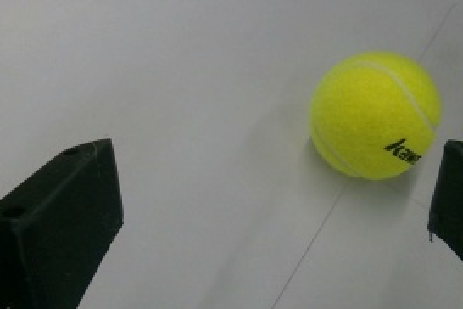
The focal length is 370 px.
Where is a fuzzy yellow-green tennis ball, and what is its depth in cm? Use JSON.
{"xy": [375, 107], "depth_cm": 16.6}
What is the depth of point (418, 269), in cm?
19.6
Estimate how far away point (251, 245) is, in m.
0.193
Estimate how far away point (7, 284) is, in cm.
6.6
